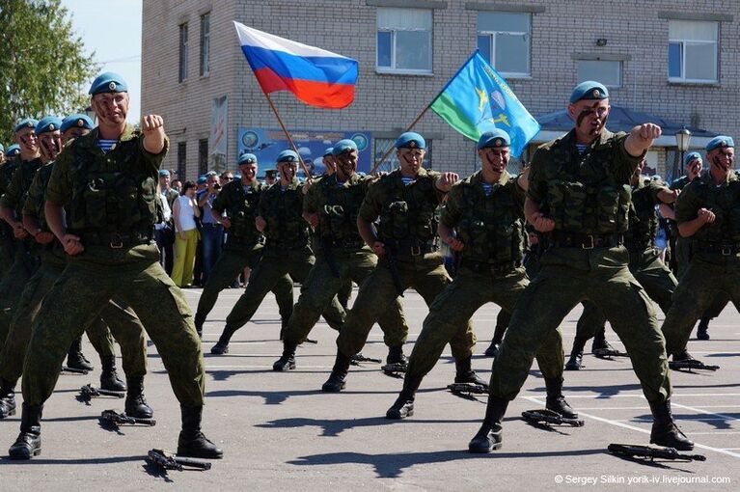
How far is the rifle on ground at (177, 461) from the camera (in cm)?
748.0
